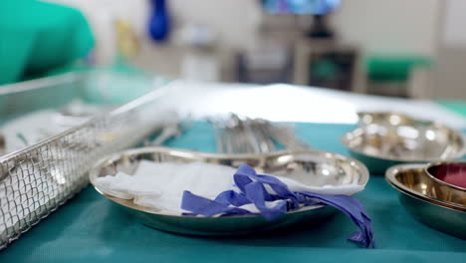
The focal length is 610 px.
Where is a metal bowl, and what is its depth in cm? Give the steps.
Location: (261, 163)
Edge pixels: (98, 189), (366, 181)
Size in pixels = √((366 − 98)² + (189 − 181)²) = 268 px
Actual size ≈ 24.5 cm
Distance = focal length × actual size ÷ size in pixels = 610 × 24.5 ÷ 268 = 55.8 cm
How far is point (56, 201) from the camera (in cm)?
51.6
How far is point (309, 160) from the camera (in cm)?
57.0
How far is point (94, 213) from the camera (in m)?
0.51
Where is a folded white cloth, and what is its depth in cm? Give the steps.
Location: (192, 180)
Edge pixels: (95, 182), (361, 186)
Size in pixels = √((361 − 95)² + (186 − 182)²) = 266 px
Actual size ≈ 22.5 cm
Distance = focal length × actual size ÷ size in pixels = 610 × 22.5 ÷ 266 = 51.6 cm
